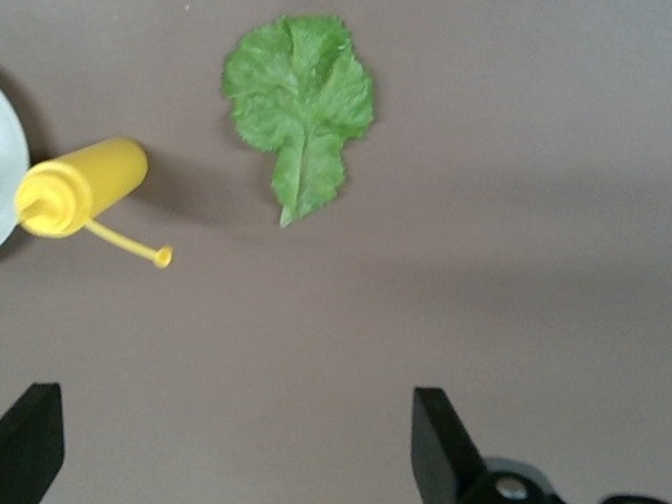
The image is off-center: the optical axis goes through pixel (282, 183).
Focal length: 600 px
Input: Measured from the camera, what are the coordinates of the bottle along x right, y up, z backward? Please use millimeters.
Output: (-124, -2, -378)
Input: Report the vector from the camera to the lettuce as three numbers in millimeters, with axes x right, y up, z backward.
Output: (16, 63, -476)
